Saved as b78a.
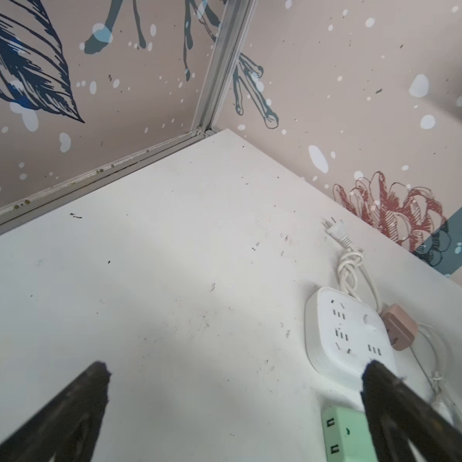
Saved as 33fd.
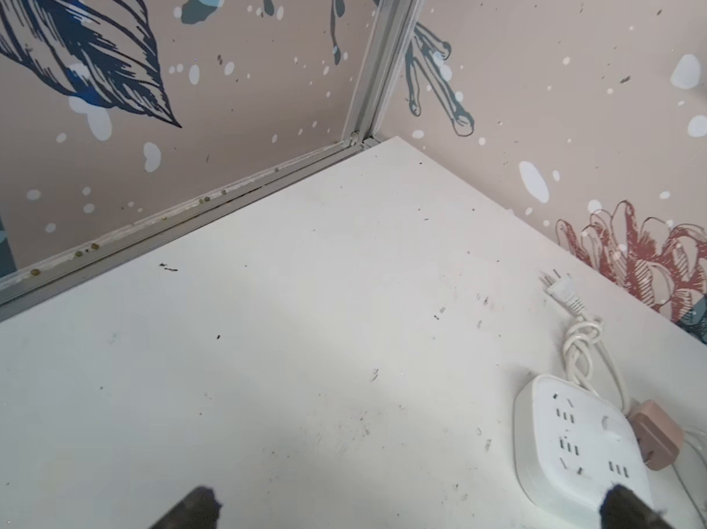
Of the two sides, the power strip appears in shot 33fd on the right.
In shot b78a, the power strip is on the right.
